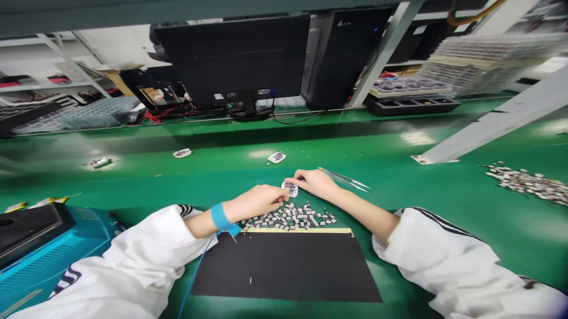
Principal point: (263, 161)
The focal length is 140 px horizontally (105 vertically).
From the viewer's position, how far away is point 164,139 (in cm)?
73.4

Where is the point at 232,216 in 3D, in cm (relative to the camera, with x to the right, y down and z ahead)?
(-4.8, 11.1, 21.0)

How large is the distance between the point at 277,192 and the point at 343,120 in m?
0.63

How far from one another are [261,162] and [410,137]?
20.25 inches

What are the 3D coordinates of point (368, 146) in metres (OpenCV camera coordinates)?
(0.326, -0.064, 0.430)

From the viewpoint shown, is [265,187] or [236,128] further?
[236,128]

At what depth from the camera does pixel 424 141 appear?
44.0 centimetres

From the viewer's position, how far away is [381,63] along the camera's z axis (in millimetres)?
465

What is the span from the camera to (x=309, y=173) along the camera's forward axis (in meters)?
0.29

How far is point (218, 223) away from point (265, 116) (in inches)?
23.01

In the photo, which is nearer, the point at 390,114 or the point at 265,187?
the point at 265,187

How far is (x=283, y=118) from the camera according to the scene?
0.65m

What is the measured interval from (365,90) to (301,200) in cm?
63.6

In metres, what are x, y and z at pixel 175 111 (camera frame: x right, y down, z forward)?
(-0.404, -0.303, 0.624)

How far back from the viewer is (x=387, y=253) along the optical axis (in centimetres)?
19.1

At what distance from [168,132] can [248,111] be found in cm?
44.7

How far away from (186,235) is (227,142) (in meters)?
0.67

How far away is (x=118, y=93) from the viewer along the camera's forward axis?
1.94 metres

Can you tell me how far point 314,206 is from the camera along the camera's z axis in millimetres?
285

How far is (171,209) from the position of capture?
0.21 meters
